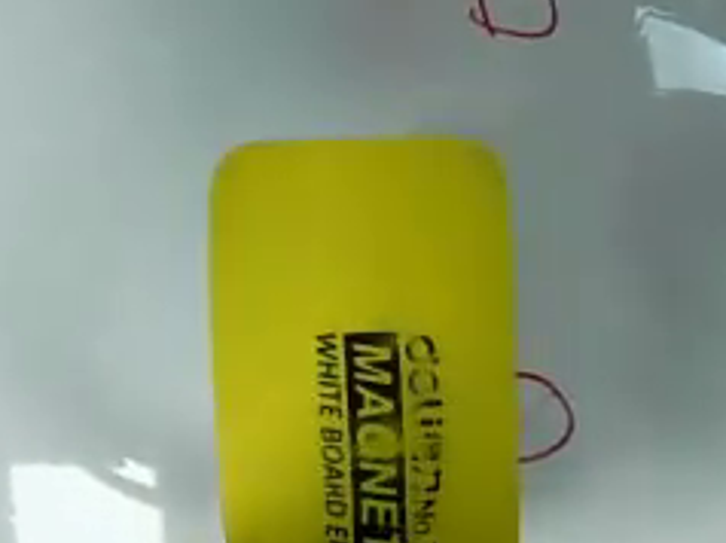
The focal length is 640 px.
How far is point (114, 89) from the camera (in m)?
0.214
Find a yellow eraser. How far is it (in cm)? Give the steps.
Location: (364, 279)
Edges: (221, 457), (516, 443)
Size in pixels = sqrt((516 - 221)**2 + (457 - 443)**2) = 295 px
True size ~ 4.4 cm
Distance = focal length * true size / size in pixels = 640 * 4.4 / 295 = 9.5 cm
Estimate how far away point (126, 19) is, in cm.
21.7
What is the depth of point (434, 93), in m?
0.217
